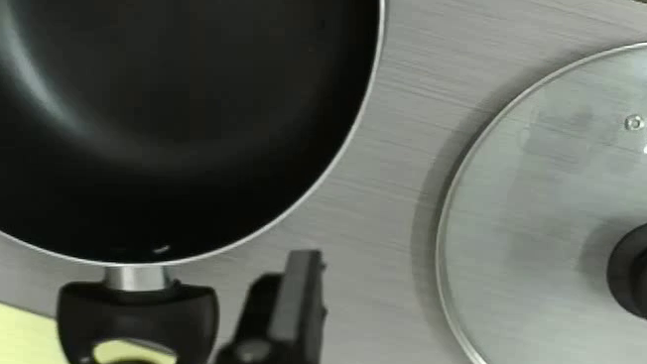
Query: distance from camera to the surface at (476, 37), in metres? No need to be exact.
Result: About 0.40 metres from the camera.
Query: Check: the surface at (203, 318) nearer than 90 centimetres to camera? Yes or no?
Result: yes
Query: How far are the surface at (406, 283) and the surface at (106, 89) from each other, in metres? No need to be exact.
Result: Close to 0.22 metres.
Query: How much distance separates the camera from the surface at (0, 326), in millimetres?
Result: The camera is 515 millimetres from the surface at (0, 326).
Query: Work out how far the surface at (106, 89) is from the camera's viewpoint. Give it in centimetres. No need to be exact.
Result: About 44 centimetres.
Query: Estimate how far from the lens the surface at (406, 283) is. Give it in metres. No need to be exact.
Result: Around 0.46 metres.
